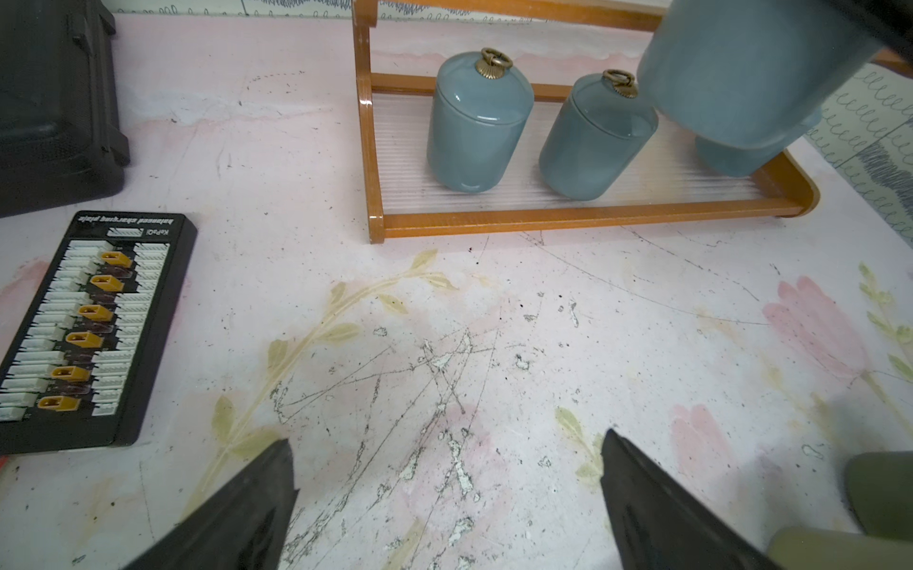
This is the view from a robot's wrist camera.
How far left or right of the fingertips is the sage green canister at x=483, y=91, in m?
0.023 m to the right.
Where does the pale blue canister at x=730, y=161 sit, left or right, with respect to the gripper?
Right.
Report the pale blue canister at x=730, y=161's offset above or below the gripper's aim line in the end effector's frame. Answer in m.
0.034 m up.
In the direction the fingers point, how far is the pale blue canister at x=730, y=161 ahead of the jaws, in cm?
31.1 cm.
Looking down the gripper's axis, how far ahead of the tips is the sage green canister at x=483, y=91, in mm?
191 mm.
